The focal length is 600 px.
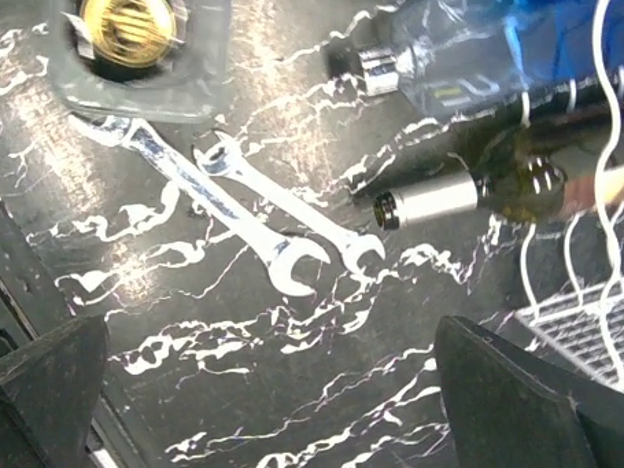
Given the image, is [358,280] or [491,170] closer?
[491,170]

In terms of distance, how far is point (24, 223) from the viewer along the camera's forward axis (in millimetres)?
412

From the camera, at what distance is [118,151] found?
0.411m

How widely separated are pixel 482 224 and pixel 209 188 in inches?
8.91

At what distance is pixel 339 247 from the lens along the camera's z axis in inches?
18.63

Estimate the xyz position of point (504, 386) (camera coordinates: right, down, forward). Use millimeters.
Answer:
(34, 27, 106)

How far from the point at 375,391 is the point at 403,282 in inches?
4.15

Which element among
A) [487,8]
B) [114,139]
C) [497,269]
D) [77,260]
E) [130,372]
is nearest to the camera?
[487,8]

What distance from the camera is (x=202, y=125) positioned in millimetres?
419

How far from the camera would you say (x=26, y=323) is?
1.442 ft

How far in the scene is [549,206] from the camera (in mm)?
426

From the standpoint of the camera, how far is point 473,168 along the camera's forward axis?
43.7 cm

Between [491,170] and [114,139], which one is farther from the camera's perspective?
[491,170]

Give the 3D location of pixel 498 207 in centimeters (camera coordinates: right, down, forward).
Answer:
(13.4, -1.9, 43.8)

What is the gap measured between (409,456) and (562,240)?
0.240 meters

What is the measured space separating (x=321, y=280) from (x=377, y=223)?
7.2 centimetres

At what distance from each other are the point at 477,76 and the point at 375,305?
0.203 meters

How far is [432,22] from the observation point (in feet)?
1.234

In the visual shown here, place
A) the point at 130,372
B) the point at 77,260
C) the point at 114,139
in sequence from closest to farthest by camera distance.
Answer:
the point at 114,139
the point at 77,260
the point at 130,372

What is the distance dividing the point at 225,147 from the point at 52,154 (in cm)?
12.0

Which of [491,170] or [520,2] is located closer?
[520,2]

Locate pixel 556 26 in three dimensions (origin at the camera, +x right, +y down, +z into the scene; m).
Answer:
(0.150, -0.128, 0.377)

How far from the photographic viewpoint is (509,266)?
51.9 centimetres
